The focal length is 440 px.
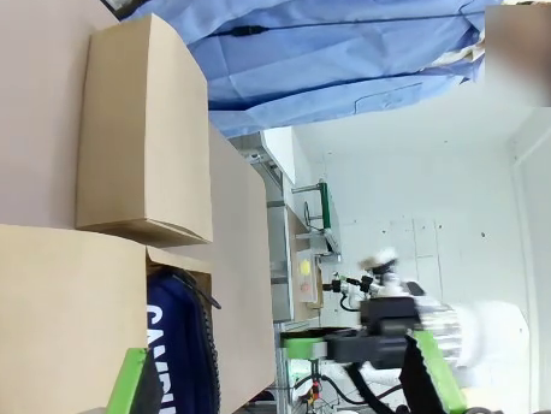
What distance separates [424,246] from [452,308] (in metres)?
3.110

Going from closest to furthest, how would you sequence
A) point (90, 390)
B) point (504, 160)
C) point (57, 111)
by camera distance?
point (90, 390) < point (57, 111) < point (504, 160)

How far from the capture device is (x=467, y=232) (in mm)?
3414

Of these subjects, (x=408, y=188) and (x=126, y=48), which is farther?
(x=408, y=188)

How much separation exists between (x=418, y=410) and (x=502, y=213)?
3.797 meters

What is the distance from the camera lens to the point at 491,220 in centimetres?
339.9

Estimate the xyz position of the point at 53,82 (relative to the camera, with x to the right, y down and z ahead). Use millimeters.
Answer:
(-227, -132, 399)

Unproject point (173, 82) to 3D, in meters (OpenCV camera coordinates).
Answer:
(-0.119, -0.149, 0.494)

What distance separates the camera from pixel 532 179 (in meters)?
3.242

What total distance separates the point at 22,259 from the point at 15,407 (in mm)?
100

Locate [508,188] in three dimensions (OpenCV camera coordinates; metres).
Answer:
(2.028, -0.190, 3.440)

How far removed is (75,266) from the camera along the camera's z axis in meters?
0.301

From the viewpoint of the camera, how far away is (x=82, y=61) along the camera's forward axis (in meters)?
0.453

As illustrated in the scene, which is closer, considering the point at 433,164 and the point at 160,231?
the point at 160,231

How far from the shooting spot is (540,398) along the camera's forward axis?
9.151 ft

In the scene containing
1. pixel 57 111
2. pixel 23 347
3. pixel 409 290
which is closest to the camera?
pixel 23 347

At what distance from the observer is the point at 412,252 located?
3464mm

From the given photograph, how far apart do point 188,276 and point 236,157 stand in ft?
1.889

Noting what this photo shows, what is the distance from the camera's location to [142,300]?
0.383m

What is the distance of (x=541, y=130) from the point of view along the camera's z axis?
3.028 metres

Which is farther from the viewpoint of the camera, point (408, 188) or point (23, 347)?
point (408, 188)

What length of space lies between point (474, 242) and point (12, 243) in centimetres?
363.5

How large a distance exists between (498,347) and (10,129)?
1.979 feet
